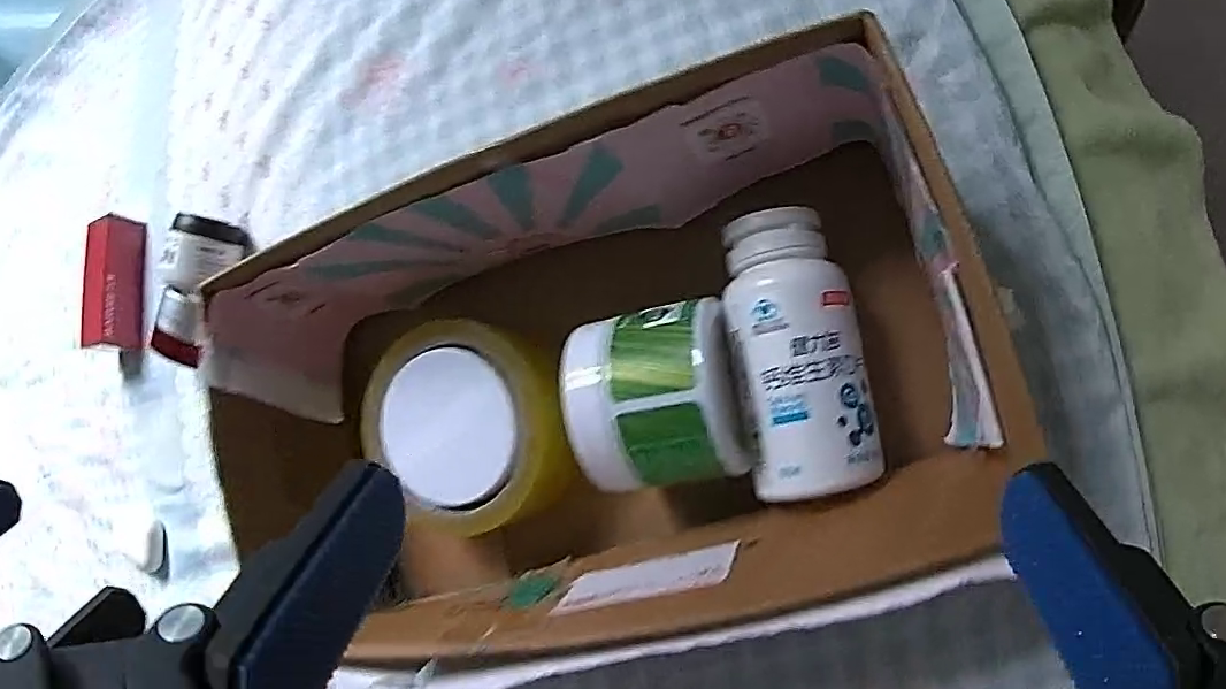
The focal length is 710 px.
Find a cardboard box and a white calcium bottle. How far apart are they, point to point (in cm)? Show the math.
Cardboard box: pixel (814, 119), depth: about 26.5 cm
White calcium bottle: pixel (789, 311), depth: about 24.8 cm
Gap across the image: about 7.4 cm
Depth gap = 26.5 - 24.8 = 1.7 cm
Distance = sqrt(gap across the image^2 + depth gap^2) = sqrt(7.4^2 + 1.7^2) = 7.6 cm
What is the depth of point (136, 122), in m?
0.463
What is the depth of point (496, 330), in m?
0.293
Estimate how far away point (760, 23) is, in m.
0.325
